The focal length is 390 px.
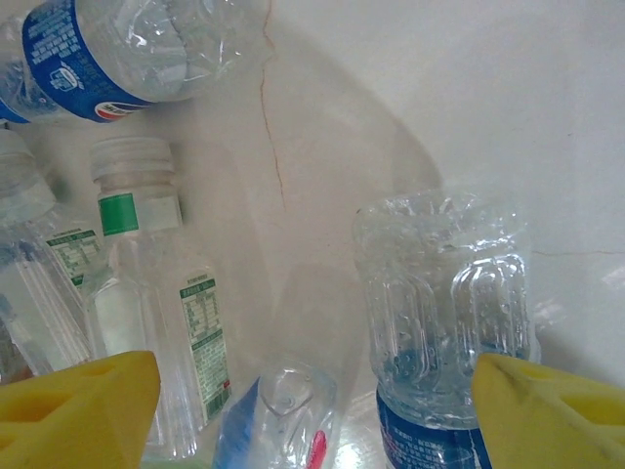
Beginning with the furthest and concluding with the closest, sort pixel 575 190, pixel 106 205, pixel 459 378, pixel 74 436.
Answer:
pixel 106 205, pixel 575 190, pixel 459 378, pixel 74 436

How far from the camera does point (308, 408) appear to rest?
21.8cm

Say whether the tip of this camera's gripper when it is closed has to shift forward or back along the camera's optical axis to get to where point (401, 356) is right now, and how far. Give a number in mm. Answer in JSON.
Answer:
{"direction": "forward", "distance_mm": 39}

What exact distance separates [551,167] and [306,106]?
10.9cm

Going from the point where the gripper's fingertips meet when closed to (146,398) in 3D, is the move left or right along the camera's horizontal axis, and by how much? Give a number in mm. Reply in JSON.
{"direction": "left", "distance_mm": 40}

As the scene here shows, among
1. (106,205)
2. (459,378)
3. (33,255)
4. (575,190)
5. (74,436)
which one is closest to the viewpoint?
(74,436)

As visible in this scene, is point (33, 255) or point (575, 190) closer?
point (575, 190)

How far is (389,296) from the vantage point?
0.13 metres

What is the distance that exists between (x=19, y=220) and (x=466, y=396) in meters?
0.25

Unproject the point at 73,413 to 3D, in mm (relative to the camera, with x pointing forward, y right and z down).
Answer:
(64, -40, 30)

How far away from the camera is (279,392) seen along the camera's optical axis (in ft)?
0.71

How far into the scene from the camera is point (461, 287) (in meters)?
0.13

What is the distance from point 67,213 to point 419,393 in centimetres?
23.0

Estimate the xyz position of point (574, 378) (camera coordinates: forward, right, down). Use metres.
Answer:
(0.077, 0.054, 0.029)

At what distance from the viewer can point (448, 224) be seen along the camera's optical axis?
0.13 meters

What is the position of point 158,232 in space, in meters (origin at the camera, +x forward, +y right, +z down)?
(0.199, -0.079, -0.001)

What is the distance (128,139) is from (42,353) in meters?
0.13

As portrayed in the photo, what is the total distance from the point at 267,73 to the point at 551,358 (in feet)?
0.61

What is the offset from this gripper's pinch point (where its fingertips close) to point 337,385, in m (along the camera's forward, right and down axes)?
(0.118, 0.013, 0.050)

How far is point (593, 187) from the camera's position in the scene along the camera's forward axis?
0.15 m

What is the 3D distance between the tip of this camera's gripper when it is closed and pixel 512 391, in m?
0.04

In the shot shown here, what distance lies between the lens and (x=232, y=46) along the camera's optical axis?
0.18 meters

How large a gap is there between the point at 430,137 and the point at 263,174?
0.278 feet

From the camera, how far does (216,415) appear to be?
214mm

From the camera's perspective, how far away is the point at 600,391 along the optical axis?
0.236 feet

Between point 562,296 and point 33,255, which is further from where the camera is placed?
point 33,255

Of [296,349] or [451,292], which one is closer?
[451,292]
